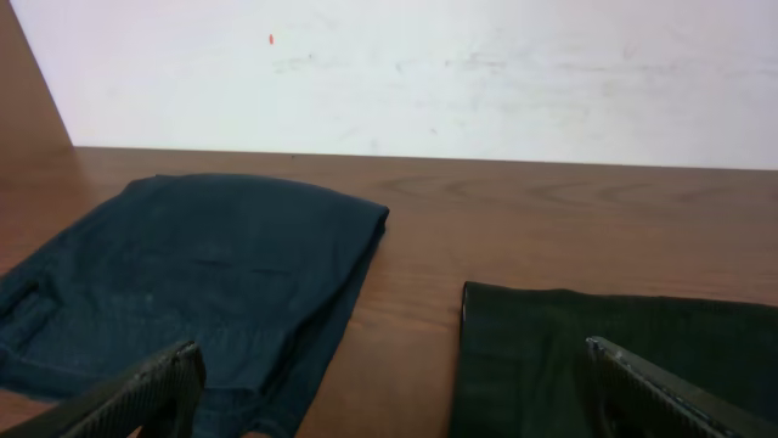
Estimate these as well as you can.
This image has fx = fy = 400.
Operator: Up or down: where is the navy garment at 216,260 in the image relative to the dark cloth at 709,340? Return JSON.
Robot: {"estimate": "up"}
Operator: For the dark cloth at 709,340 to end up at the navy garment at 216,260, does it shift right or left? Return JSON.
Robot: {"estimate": "left"}
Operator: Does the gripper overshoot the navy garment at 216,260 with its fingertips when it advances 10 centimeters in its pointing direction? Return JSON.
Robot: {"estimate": false}
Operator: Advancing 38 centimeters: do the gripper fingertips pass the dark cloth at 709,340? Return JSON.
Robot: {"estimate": true}
